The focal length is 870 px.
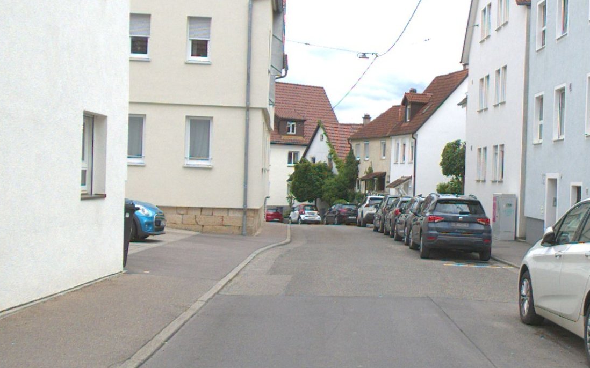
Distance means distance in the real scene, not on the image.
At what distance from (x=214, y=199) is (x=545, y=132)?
10.2 meters

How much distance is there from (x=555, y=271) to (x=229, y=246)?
1350 cm

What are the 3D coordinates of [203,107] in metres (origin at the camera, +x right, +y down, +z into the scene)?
(-2.79, -2.23, 26.84)

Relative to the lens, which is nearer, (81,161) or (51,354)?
(51,354)

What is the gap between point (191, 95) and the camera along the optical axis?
26780 millimetres

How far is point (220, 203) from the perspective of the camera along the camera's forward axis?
88.3 ft

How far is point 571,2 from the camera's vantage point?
75.5 feet

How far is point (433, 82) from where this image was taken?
2487 inches

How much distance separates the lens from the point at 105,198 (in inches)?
509

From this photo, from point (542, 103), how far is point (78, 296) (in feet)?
62.3

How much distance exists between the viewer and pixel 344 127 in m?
75.4

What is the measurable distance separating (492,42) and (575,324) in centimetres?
2662

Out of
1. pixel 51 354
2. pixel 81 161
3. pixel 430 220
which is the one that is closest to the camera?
pixel 51 354

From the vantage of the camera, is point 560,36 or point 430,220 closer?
point 430,220

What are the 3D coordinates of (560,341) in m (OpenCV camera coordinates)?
(2.84, 1.61, 9.12)

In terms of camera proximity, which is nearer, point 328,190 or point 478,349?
point 478,349

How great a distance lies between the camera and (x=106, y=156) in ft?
42.9

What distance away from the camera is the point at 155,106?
2680 centimetres

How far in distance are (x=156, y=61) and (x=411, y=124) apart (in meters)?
34.3

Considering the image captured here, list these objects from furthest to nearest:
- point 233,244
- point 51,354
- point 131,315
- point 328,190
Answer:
point 328,190 > point 233,244 > point 131,315 > point 51,354

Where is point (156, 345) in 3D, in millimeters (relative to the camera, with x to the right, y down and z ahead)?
(-1326, 1473, 8424)

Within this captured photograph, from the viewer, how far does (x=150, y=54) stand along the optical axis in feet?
88.3

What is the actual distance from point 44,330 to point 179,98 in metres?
18.4
